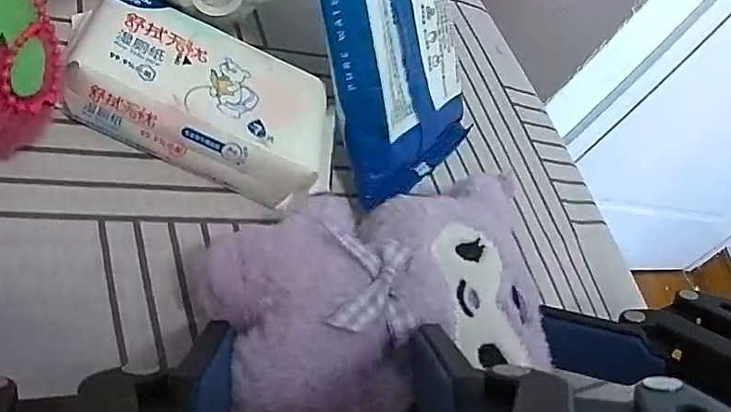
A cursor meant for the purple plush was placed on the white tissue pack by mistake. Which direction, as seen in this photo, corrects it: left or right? right
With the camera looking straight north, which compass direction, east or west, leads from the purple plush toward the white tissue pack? west
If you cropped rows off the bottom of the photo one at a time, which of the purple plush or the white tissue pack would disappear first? the purple plush
